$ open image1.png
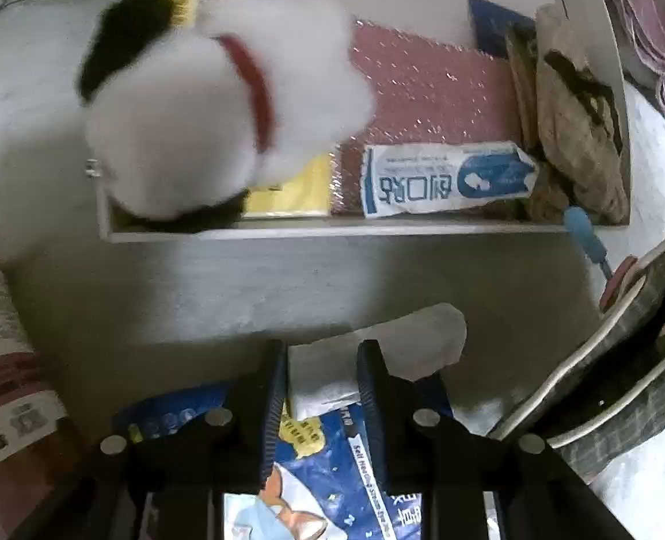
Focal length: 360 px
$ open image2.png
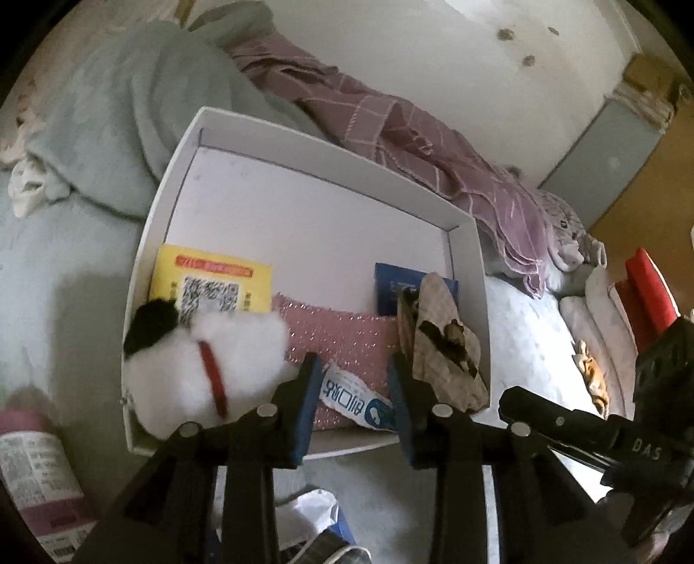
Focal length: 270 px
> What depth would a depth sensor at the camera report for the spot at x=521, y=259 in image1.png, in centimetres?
~16.0 cm.
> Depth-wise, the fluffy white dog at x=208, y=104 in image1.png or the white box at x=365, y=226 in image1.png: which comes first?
The fluffy white dog.
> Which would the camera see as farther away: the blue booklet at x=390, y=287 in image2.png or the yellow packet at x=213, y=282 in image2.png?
The blue booklet.
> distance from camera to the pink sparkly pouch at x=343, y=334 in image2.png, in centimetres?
~16.5 cm.
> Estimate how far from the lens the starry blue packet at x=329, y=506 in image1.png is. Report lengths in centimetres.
~11.1 cm.
